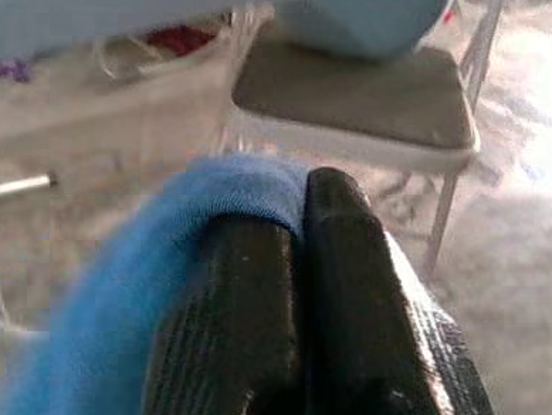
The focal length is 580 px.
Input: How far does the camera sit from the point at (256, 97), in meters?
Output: 0.818
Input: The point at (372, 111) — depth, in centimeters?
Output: 83.1
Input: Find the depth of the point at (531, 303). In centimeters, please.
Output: 114.1
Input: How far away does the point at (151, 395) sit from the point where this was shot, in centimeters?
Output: 6.0
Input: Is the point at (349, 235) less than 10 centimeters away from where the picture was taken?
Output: yes
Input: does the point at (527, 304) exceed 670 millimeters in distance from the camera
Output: yes
